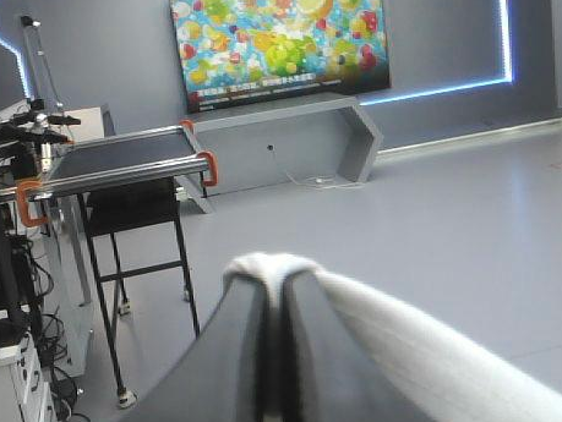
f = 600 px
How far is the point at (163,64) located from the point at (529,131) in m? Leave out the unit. 2.84
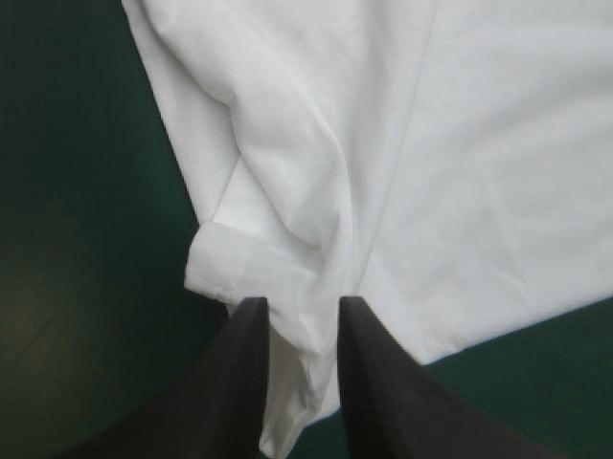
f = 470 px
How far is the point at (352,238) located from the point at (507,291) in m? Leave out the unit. 0.09
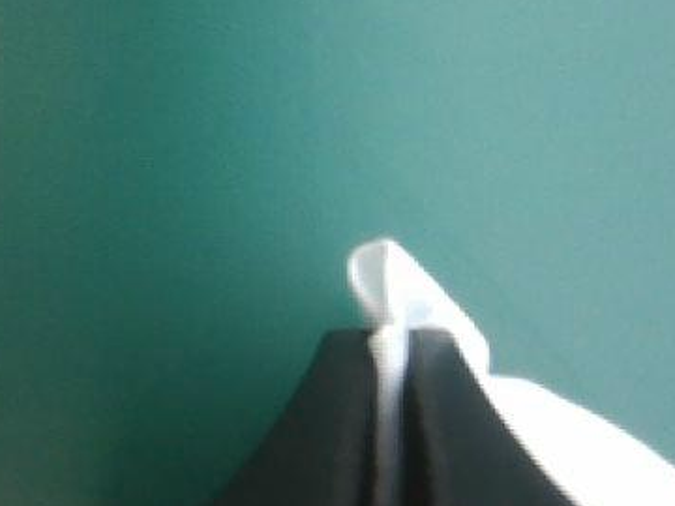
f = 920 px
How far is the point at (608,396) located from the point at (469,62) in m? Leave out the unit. 0.06
